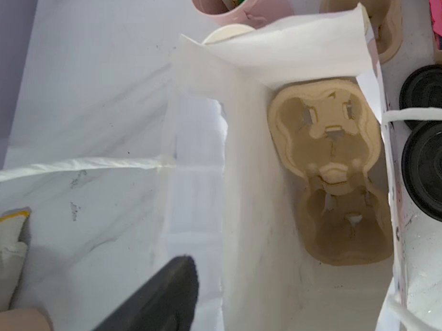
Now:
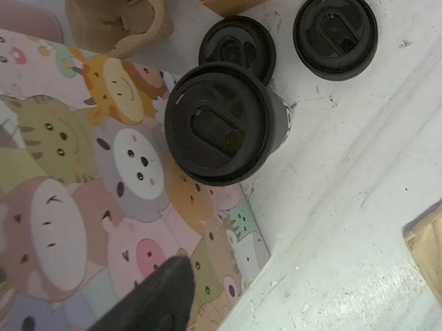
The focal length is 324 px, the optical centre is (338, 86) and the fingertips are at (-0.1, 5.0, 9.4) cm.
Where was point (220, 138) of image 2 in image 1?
out of view
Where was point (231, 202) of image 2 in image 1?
[401, 223]
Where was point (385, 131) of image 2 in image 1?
out of view
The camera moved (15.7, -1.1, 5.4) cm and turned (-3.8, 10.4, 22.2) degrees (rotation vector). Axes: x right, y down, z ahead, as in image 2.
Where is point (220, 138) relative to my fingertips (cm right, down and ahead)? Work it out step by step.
Same point in image 1: out of view, so can't triangulate
Depth ≈ 24.1 cm
Right of the camera ≈ -8.8 cm
Down from the camera ≈ 3.6 cm
Offset = (right, down, depth) − fingertips = (-8.8, 3.6, 24.1) − (-0.1, 5.0, 9.4) = (-8.7, -1.4, 14.7) cm
Between the fingers? no
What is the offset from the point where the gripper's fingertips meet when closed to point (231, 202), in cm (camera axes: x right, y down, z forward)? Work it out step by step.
Same point in image 1: (401, 223)
Lens distortion: small
Corrected for the turn = (401, 223) rotated by (3.8, -10.4, -22.2) degrees = (382, 174)
Disparity in x = 382 − 231 = 151 px
Pixels from centre = 382 − 338 = 44 px
Depth = (focal length × move right − pixels from centre × move ahead) / disparity = (324 × 15.7 − 44 × 5.4) / 151 = (5086.8 − 237.6) / 151 = 4849.2 / 151 = 32.1 cm
Right of the camera ≈ -10.6 cm
Down from the camera ≈ 10.8 cm
Offset = (right, down, depth) − fingertips = (-10.6, 10.8, 32.1) − (-0.1, 5.0, 9.4) = (-10.5, 5.8, 22.7) cm
Between the fingers? no
